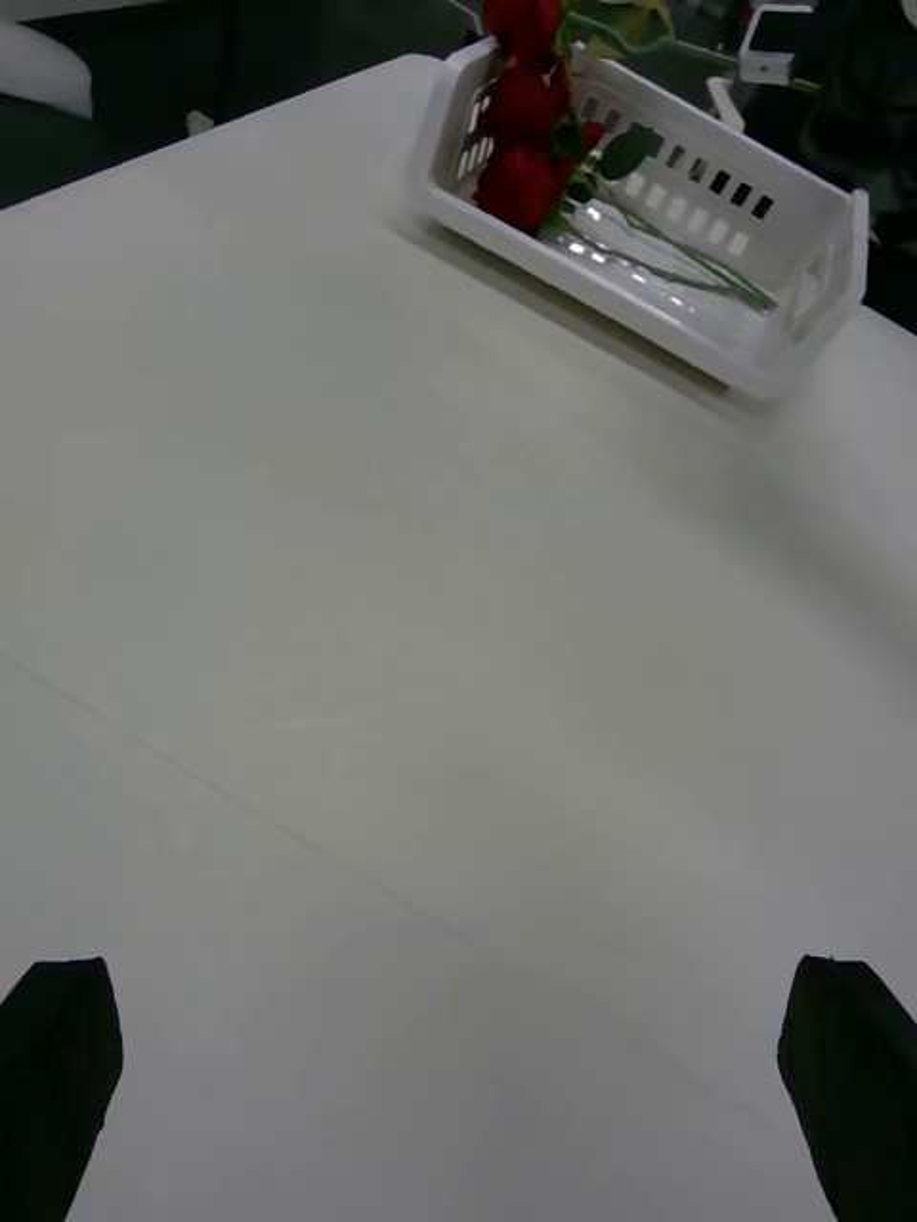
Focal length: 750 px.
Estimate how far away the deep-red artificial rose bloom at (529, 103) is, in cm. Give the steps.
Actual size ≈ 6.4 cm
Endpoints: (490, 100), (566, 107)
Apparent size = √((566 − 490)² + (107 − 100)²) = 76 px
Distance = focal length × actual size ÷ apparent size = 750 × 6.4 ÷ 76 = 63.2 cm
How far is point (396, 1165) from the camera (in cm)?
26.2
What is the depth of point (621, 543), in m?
0.492
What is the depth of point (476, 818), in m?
0.348
